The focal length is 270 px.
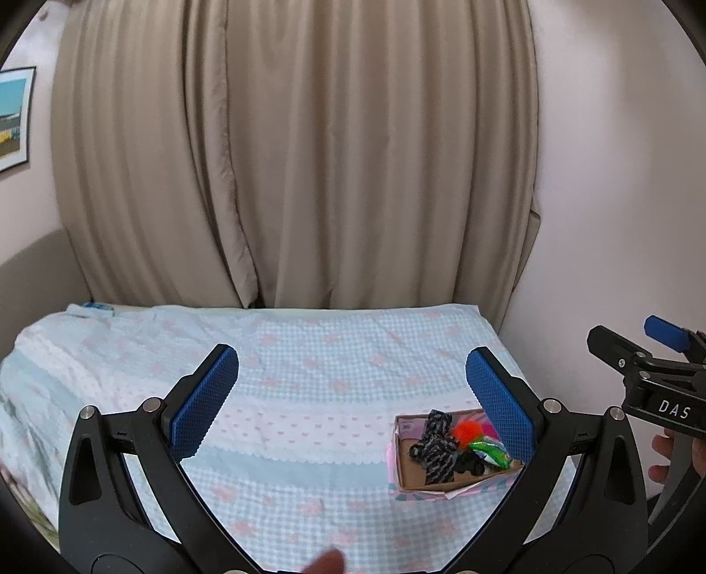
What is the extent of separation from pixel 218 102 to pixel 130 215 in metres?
0.566

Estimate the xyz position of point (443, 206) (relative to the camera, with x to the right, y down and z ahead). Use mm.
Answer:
(311, -229, 875)

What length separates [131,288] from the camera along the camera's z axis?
952 millimetres

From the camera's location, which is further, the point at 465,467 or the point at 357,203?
the point at 357,203

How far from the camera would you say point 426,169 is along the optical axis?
806 millimetres

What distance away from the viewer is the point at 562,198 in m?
0.639

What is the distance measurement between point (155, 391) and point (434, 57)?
131.9 centimetres

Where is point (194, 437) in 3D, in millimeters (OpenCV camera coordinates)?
(-48, 50, 62)

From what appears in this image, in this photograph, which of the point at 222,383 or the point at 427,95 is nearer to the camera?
the point at 222,383

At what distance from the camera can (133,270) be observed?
2.967ft

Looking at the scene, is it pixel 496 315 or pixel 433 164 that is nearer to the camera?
pixel 433 164

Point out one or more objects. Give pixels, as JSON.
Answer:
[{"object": "pink paper sheet", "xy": [459, 493]}]

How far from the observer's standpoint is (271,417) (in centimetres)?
58.9

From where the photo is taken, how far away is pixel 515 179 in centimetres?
81.2

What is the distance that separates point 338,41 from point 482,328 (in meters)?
1.046

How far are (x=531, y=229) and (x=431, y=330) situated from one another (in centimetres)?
50.8

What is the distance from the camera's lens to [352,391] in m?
0.671

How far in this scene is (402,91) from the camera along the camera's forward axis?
0.683 metres
